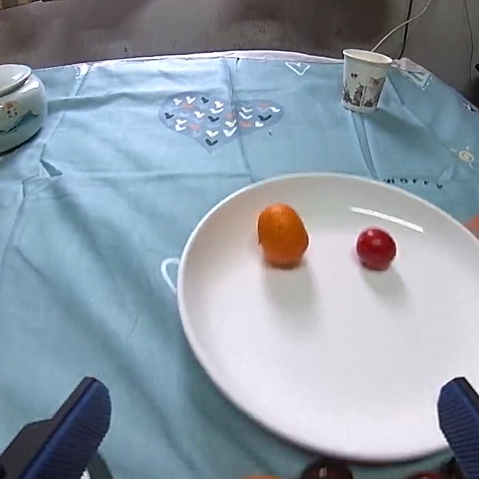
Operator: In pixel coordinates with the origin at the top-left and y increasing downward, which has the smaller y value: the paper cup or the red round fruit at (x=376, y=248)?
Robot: the paper cup
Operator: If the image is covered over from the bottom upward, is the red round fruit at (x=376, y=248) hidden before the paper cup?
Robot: yes
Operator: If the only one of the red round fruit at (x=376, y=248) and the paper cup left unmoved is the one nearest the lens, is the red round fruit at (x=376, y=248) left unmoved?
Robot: yes
